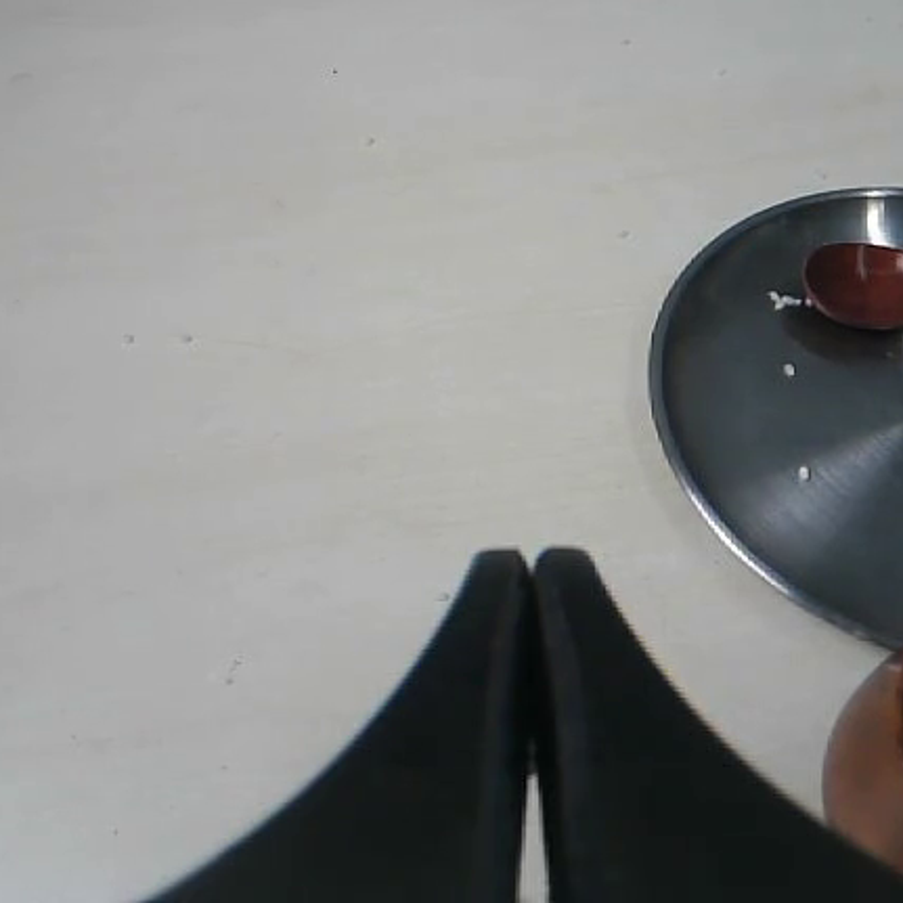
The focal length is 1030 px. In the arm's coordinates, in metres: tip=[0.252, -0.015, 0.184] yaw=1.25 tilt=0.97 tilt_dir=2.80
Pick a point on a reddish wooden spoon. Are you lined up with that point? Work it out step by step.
Reddish wooden spoon: pixel (868, 285)
Where the gripper would land, going straight down: (500, 887)
Gap right in the picture ~ 0.141 m
Gap up in the picture ~ 0.209 m
Picture right, in the arm's axes = (cos(yaw), sin(yaw)) = (cos(1.25), sin(1.25)) = (0.315, 0.949)
Picture up, in the arm's axes = (-sin(yaw), cos(yaw)) = (-0.949, 0.315)
Move = gap right * picture right + gap up * picture up = 0.141 * (0.315, 0.949) + 0.209 * (-0.949, 0.315) = (-0.154, 0.200) m
Target = tip + move = (0.252, -0.015) + (-0.154, 0.200) = (0.098, 0.185) m
Length of the move = sqrt((-0.154)**2 + 0.200**2) = 0.252 m
Lined up (within 0.02 m)? 0.252 >= 0.02, so no
